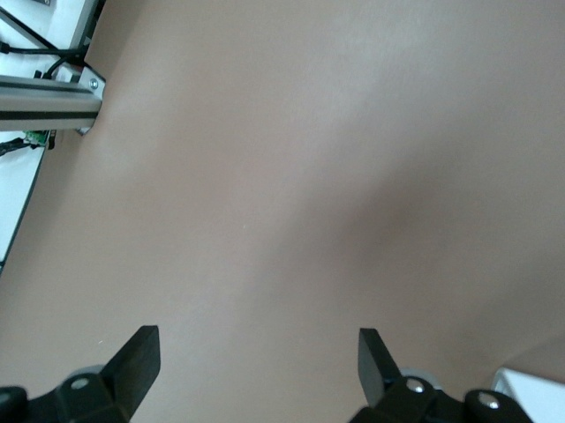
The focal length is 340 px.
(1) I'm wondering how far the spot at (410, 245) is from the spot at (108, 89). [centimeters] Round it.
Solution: 40
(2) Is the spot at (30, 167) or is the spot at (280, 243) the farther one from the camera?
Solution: spot at (30, 167)
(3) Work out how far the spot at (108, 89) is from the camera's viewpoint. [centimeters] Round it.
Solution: 41
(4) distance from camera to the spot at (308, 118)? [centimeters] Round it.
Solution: 36
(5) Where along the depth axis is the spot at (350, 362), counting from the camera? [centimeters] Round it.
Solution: 43
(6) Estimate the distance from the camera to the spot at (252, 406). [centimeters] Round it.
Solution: 49
